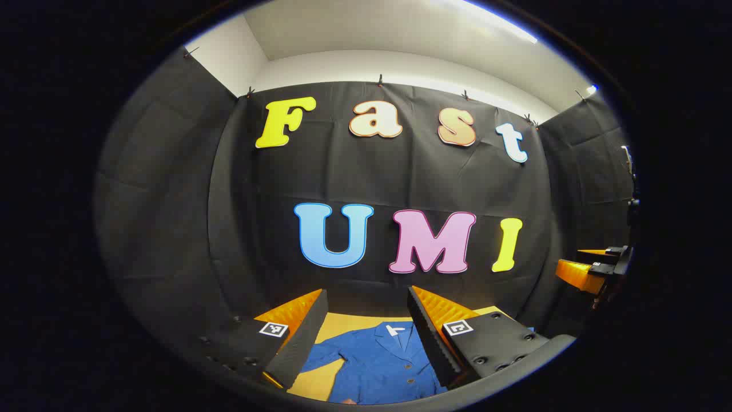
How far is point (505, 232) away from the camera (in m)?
0.666

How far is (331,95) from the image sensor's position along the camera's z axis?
0.723 m

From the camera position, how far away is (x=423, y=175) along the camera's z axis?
70.4 cm

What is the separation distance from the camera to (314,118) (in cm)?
72.7

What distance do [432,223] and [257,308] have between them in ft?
3.292

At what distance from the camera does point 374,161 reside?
0.721 metres

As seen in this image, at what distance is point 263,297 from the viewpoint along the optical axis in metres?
0.759

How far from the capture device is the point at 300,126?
0.732m

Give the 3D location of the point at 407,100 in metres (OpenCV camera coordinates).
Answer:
(0.197, -0.595, 0.706)

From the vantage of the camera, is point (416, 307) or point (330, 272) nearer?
point (416, 307)

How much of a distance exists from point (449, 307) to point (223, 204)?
96.8 centimetres

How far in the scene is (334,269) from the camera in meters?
0.749

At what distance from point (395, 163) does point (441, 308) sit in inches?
27.08

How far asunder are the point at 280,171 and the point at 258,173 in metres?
0.126

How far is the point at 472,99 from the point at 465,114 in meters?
0.161

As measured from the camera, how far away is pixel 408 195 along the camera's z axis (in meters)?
0.715

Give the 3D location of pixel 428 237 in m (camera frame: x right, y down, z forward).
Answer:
(0.256, 0.123, 0.716)

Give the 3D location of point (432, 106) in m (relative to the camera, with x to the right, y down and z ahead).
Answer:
(0.318, -0.564, 0.698)

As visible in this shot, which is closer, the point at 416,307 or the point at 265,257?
the point at 416,307

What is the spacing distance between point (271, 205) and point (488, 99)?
1.297 metres
